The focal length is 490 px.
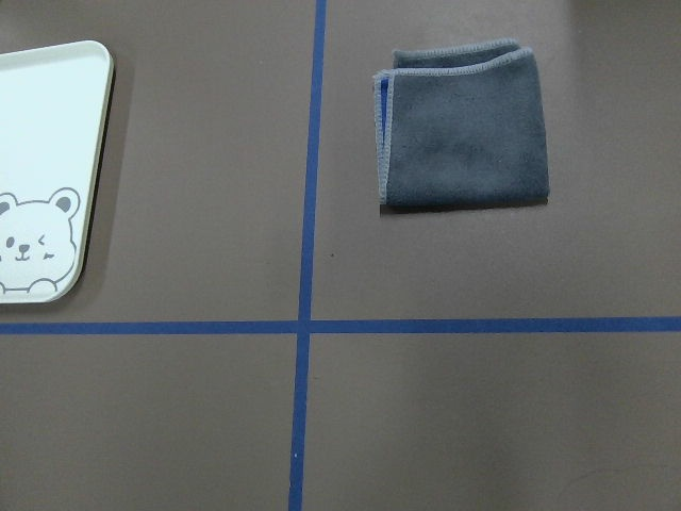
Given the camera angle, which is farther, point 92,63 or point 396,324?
point 92,63

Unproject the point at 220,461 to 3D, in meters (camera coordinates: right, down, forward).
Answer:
(-0.091, 0.155, 0.368)

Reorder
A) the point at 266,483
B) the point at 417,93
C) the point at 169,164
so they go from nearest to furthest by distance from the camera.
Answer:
the point at 266,483 < the point at 417,93 < the point at 169,164

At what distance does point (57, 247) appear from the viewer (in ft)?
1.470

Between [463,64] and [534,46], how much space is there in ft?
0.196

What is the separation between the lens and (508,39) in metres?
0.391

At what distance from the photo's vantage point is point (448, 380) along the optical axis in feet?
1.140

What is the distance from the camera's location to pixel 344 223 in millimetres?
395

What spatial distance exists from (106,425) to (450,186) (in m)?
0.331

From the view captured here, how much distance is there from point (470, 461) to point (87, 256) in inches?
14.20

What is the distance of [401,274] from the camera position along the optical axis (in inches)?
14.72

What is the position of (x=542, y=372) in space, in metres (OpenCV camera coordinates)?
(0.137, 0.081, 0.335)

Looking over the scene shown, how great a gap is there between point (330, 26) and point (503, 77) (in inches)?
6.52

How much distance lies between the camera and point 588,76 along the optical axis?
380mm

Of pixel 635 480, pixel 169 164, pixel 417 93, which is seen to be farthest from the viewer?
pixel 169 164

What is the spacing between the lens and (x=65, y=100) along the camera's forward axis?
19.38 inches

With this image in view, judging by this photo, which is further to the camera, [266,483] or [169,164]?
[169,164]

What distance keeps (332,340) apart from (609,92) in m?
0.282

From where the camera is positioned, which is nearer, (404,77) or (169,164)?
(404,77)

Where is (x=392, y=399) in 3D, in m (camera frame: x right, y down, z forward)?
(0.036, 0.104, 0.353)

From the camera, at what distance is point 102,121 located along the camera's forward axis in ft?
1.533

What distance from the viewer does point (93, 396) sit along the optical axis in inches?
15.94

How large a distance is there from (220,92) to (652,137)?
358mm
